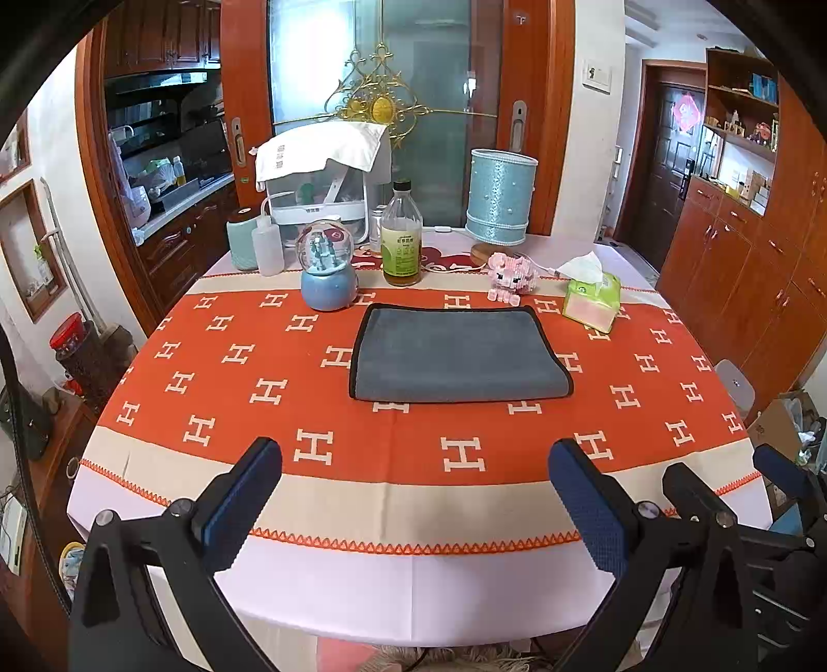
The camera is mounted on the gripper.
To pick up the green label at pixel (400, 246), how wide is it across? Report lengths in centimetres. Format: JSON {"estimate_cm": 7.0}
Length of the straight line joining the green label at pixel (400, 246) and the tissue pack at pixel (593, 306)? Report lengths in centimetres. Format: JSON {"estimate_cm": 35.6}
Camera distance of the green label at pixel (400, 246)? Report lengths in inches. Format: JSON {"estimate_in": 21.0}
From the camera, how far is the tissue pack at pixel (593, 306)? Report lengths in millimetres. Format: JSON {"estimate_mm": 491}
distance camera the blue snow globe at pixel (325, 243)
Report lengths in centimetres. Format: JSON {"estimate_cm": 48.4}
